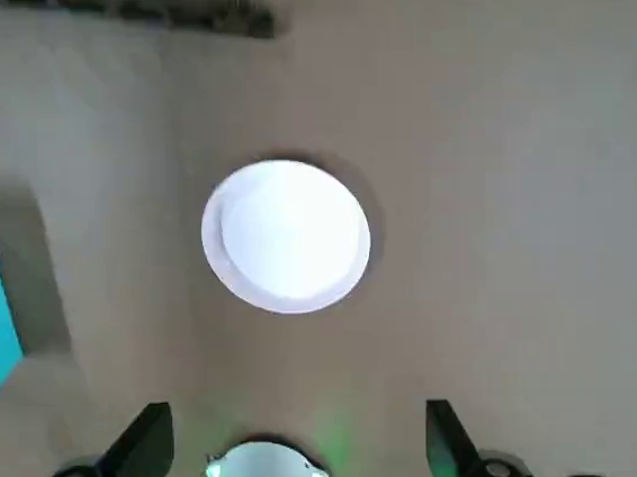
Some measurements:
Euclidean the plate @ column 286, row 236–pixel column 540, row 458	493 millimeters
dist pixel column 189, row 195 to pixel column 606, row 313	494 millimeters
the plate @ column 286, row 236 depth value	488 millimeters
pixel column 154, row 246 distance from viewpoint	509 millimeters
